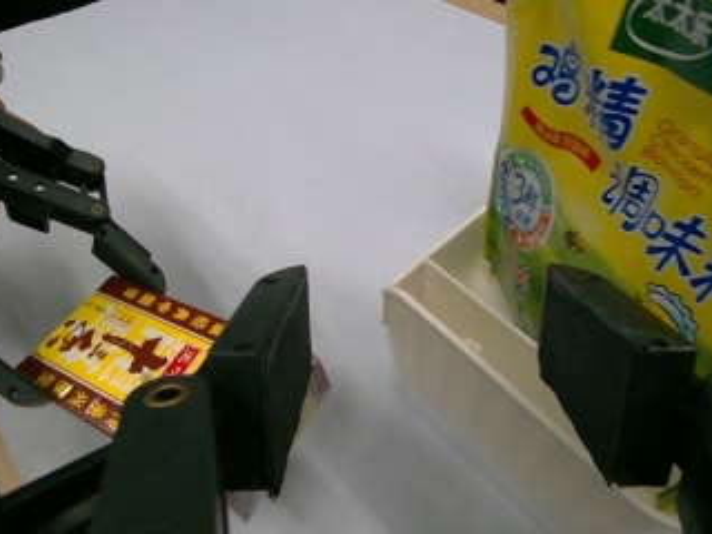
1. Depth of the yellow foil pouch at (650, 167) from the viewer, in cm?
13.1 cm
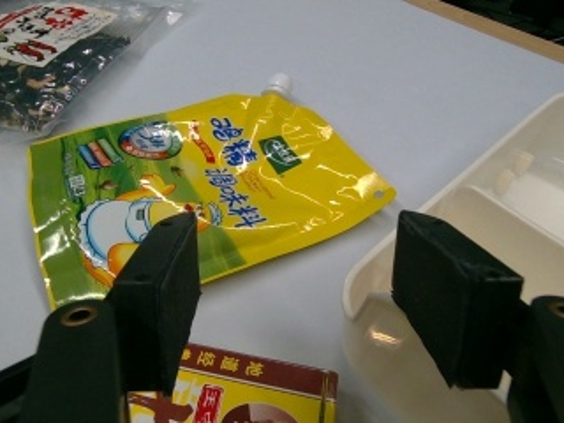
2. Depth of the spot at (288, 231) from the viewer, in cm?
22.4 cm
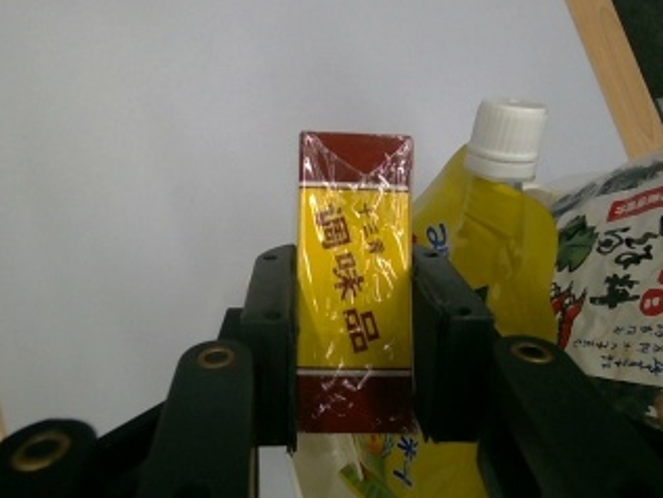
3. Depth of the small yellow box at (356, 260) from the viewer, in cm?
9.3 cm
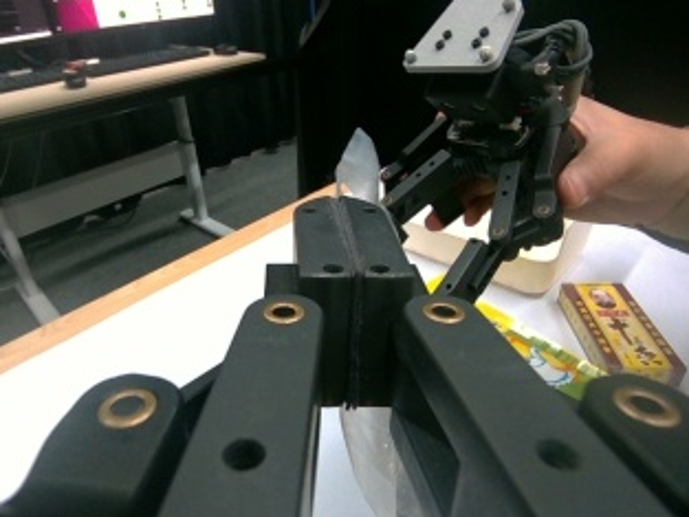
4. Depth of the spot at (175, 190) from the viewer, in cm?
247.9 cm
